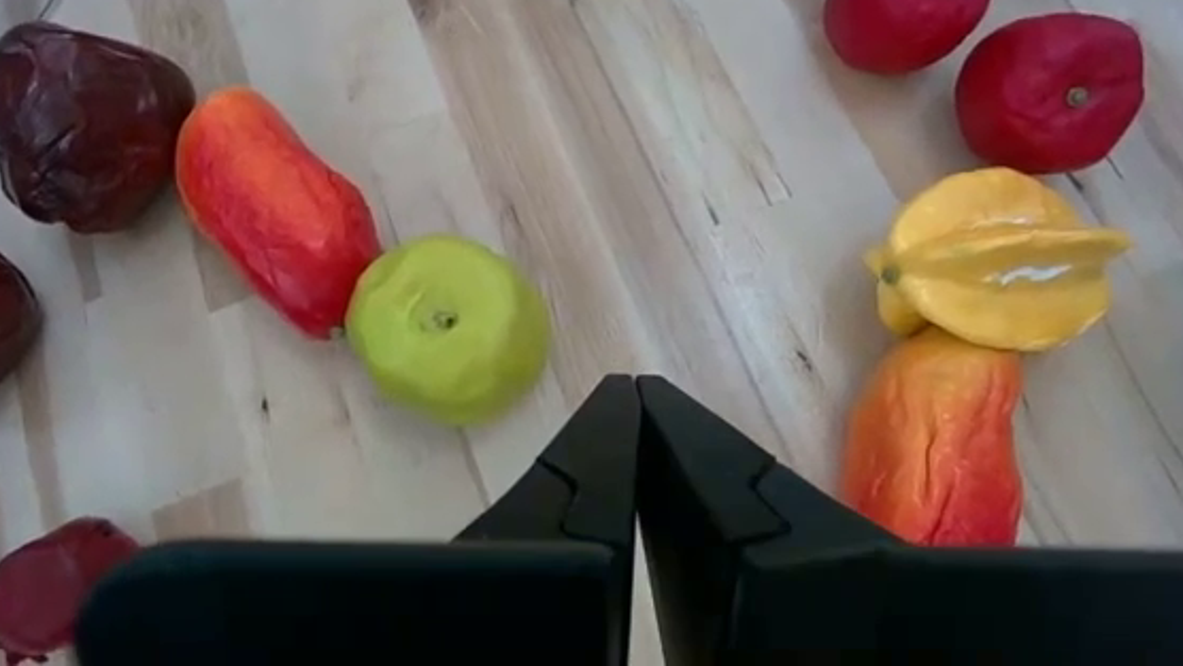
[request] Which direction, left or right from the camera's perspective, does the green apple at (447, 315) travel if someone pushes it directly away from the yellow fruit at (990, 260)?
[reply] left
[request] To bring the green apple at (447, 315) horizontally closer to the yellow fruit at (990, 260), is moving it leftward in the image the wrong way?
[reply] yes
